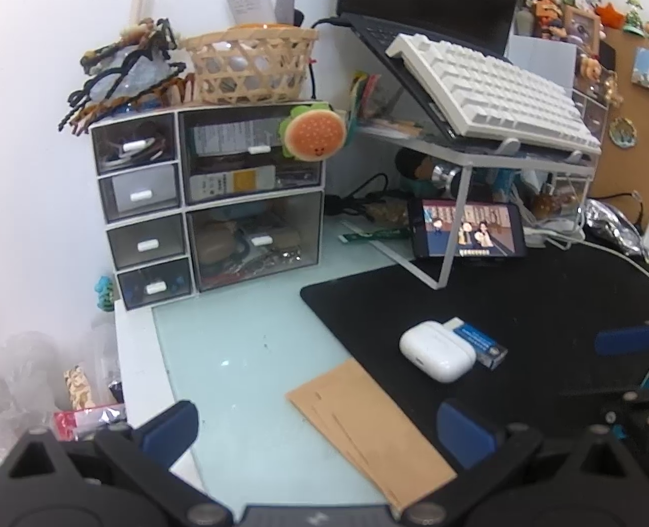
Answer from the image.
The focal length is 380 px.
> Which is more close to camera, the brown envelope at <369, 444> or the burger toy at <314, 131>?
brown envelope
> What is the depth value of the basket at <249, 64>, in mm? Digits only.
270
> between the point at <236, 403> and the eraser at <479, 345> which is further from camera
eraser at <479, 345>
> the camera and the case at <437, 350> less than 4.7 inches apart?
No
